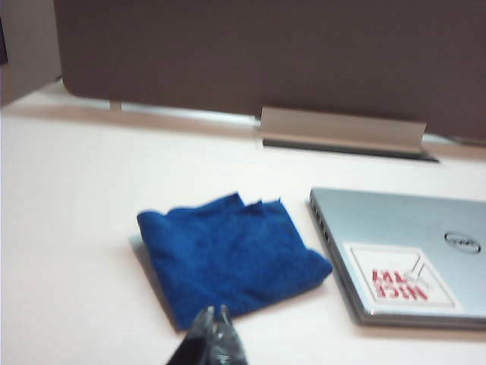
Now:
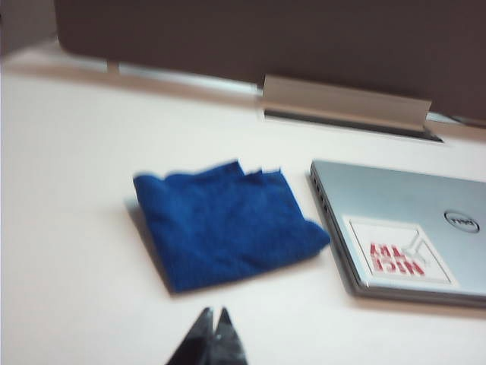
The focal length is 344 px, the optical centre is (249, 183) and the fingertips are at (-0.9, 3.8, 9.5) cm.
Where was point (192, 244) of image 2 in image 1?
[196, 280]
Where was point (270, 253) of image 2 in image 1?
[273, 285]
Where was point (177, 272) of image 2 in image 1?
[182, 309]
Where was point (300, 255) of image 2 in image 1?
[303, 286]
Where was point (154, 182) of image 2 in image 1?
[157, 218]
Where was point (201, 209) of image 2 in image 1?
[204, 243]
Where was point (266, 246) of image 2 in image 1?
[269, 278]
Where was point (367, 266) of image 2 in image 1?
[370, 293]
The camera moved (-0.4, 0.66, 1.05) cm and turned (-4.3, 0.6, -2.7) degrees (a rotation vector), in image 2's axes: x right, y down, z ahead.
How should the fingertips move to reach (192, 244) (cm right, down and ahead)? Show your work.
Same point in image 1: (196, 280)
Lens distortion: small
Corrected for the turn = (196, 280) rotated by (4.3, -0.6, 2.7) degrees = (189, 250)
Shift in y = 250 − 244 = 6 px, too small to triangulate
Depth ≈ 30.5 cm
Right of the camera = (x − centre x) × depth ÷ focal length = (192 − 249) × 30.5 ÷ 344 = -5.1 cm
Down from the camera = (y − centre y) × depth ÷ focal length = (244 − 183) × 30.5 ÷ 344 = 5.4 cm
Offset = (right, down, depth) − fingertips = (-5.1, 5.4, 30.5) − (-0.9, 3.8, 9.5) = (-4.2, 1.6, 21.0) cm
Between the fingers? no
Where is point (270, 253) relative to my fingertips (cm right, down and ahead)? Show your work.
Same point in image 1: (273, 285)
Lens distortion: small
Corrected for the turn = (273, 285) rotated by (4.3, -0.6, 2.7) degrees = (265, 258)
Shift in x = 265 − 270 = -5 px, too small to triangulate
Depth ≈ 31.1 cm
Right of the camera = (x − centre x) × depth ÷ focal length = (270 − 249) × 31.1 ÷ 344 = 1.9 cm
Down from the camera = (y − centre y) × depth ÷ focal length = (253 − 183) × 31.1 ÷ 344 = 6.3 cm
Offset = (right, down, depth) − fingertips = (1.9, 6.3, 31.1) − (-0.9, 3.8, 9.5) = (2.8, 2.5, 21.6) cm
Between the fingers? no
